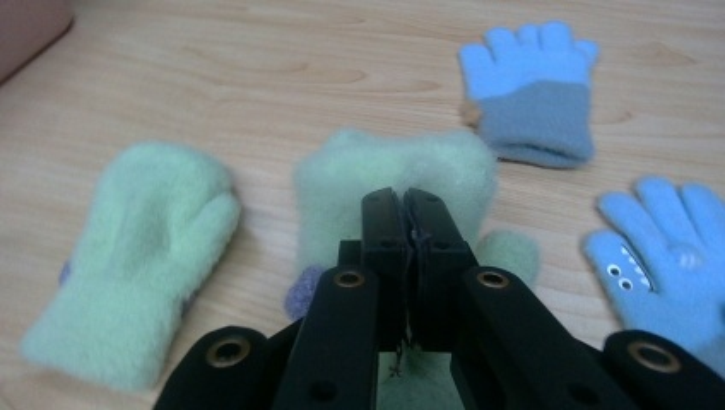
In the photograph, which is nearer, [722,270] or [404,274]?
[404,274]

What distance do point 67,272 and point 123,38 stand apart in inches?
8.06

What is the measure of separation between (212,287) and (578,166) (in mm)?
202

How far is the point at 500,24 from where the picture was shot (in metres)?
0.28

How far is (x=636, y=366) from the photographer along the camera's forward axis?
53 mm

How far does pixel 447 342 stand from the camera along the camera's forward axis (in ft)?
0.26

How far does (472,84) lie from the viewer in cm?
23.5

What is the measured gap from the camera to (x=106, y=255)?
16.3 cm

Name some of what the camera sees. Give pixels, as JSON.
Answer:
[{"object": "pale green mitten", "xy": [394, 168]}]

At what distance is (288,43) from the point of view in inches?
10.80

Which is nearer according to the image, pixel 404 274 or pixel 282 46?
pixel 404 274

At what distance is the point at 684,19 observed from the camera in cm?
27.3

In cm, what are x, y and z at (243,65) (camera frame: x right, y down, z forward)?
(-8.4, -9.8, 26.2)

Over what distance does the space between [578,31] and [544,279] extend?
204mm

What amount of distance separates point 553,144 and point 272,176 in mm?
150

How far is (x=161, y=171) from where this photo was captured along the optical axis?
0.578ft

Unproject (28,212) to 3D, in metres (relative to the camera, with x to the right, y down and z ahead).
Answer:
(-0.181, 0.004, 0.200)

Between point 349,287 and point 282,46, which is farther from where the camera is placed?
point 282,46
